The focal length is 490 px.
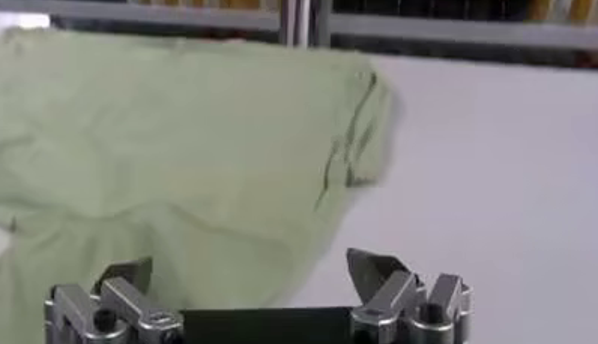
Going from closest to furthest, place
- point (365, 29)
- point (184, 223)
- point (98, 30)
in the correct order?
point (184, 223) < point (365, 29) < point (98, 30)

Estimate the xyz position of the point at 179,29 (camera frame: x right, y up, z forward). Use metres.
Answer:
(-0.348, 0.414, 1.384)

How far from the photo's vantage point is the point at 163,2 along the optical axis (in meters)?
1.210

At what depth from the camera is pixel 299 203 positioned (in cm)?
35.9

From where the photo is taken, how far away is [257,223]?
337mm

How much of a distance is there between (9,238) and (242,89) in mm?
294

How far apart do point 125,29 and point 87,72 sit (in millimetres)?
1010

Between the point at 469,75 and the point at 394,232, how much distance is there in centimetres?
32.9

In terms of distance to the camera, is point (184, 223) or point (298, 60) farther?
point (298, 60)

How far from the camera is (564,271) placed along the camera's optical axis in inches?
12.26

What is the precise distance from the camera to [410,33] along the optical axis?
1.142 meters

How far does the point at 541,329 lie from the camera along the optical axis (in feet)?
0.888

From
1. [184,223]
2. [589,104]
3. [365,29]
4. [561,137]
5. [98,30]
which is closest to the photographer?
[184,223]

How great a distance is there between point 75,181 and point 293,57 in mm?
348

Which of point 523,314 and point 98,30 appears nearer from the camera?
point 523,314

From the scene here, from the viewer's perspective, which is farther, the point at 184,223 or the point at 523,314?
the point at 184,223

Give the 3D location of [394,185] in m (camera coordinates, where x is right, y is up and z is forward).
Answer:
(0.071, -0.010, 0.387)

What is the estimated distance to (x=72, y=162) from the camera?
0.391 meters

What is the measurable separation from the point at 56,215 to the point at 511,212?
318mm

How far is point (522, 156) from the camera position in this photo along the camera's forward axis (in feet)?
1.416

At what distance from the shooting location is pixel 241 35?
1372 mm

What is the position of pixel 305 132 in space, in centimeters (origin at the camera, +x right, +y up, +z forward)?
(0.5, 3.6, 45.6)

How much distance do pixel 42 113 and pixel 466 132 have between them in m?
0.412
